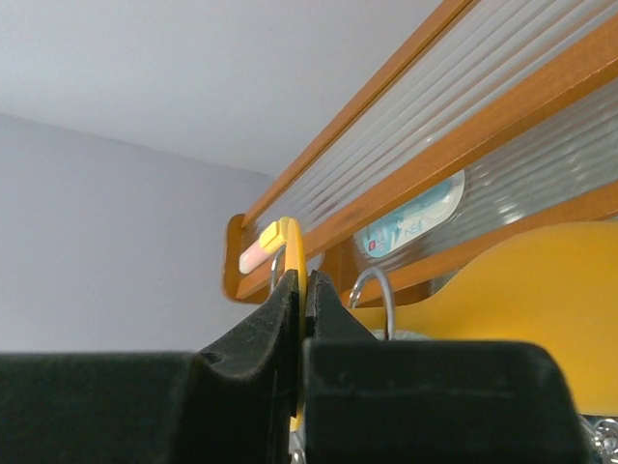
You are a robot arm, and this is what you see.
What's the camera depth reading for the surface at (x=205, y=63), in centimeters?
50.5 centimeters.

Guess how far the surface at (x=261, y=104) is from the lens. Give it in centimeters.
58.7 centimeters.

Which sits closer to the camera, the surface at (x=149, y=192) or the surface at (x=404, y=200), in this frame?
The surface at (x=404, y=200).

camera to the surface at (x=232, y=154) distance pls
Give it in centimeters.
76.2 centimeters.

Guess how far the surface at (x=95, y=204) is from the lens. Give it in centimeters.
70.7 centimeters.

